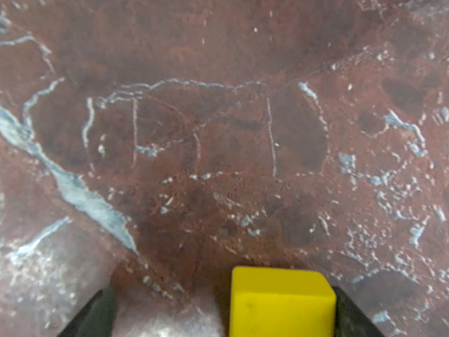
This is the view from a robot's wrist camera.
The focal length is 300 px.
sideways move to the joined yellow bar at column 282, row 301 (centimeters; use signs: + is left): -1.8
